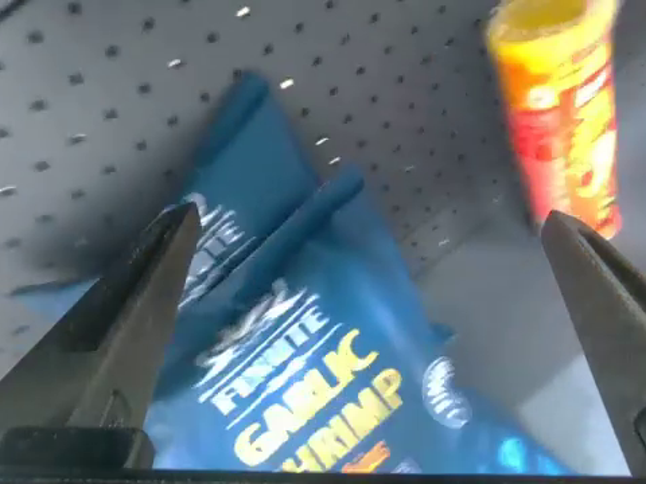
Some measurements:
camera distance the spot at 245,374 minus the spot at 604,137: -3.8 inches
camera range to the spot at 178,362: 8.9 inches
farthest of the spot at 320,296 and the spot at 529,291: the spot at 529,291
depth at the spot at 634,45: 16.6 inches
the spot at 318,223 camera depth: 10.0 inches
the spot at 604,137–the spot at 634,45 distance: 7.3 inches
